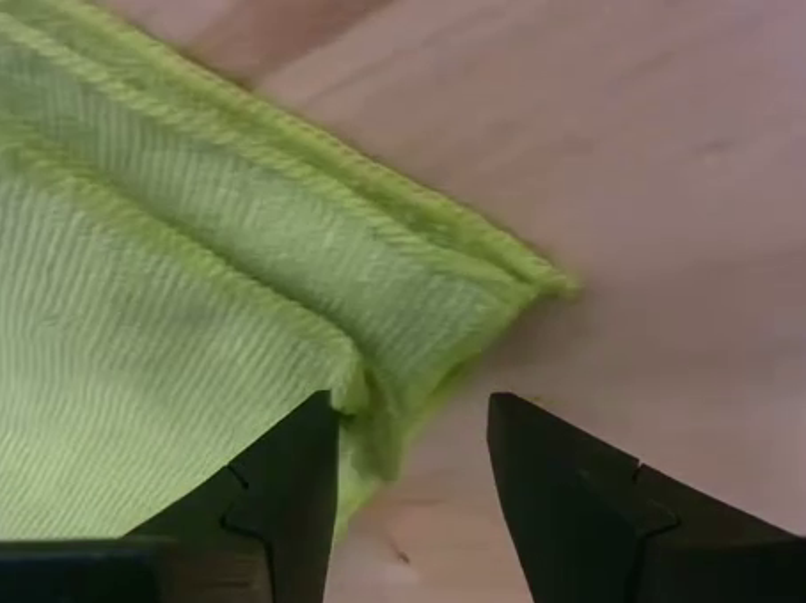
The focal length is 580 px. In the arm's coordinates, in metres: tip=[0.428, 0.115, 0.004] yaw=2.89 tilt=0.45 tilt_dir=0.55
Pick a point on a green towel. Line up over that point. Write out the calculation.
Green towel: at (118, 263)
Going straight down, the gripper lands at: (431, 411)
Error right in the image: about -0.060 m
Error up in the image: about 0.024 m
Image right, in the arm's axes = (cos(yaw), sin(yaw)) = (cos(2.89), sin(2.89)) = (-0.969, 0.249)
Image up, in the arm's axes = (-sin(yaw), cos(yaw)) = (-0.249, -0.969)
Move = error right * image right + error up * image up = -0.060 * (-0.969, 0.249) + 0.024 * (-0.249, -0.969) = (0.052, -0.038) m
Goal = tip + move = (0.428, 0.115) + (0.052, -0.038) = (0.480, 0.077) m
Distance to move = sqrt(0.052^2 + (-0.038)^2) = 0.064 m
Lined up before moving (within 0.02 m)? 0.064 >= 0.02, so no
